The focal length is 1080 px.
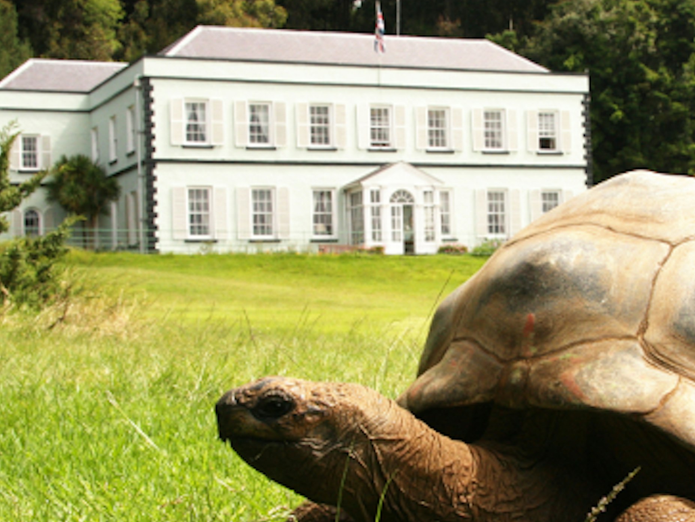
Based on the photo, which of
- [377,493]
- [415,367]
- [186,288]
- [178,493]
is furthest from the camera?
[186,288]

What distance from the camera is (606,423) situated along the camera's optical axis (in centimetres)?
246

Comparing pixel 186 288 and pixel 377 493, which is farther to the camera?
pixel 186 288

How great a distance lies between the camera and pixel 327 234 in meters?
40.3

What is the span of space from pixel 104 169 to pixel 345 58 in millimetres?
10014

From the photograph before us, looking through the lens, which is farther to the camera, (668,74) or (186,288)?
(668,74)

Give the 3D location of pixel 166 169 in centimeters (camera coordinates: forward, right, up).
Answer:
(3860, -620, 314)

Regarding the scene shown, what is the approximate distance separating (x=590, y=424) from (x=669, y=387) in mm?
251

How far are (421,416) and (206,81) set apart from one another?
37.3 metres

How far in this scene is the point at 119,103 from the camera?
40457 mm

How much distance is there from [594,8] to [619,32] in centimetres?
175

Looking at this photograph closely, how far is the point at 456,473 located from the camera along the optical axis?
7.86ft

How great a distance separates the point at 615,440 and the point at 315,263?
93.4 ft

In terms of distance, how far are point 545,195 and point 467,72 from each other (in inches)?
223

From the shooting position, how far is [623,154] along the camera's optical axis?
45.5m

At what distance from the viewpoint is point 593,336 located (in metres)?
2.49

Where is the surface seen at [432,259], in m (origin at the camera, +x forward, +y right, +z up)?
(33.40, 2.66, 0.05)

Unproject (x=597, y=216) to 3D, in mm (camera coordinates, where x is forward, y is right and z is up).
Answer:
(2928, 691, 125)

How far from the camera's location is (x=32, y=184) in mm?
12321

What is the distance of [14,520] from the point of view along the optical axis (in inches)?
120

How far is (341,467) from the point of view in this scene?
2295mm

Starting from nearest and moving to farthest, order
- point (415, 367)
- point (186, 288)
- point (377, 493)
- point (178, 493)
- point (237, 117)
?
point (377, 493) → point (178, 493) → point (415, 367) → point (186, 288) → point (237, 117)

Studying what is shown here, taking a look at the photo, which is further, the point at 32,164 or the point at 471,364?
the point at 32,164
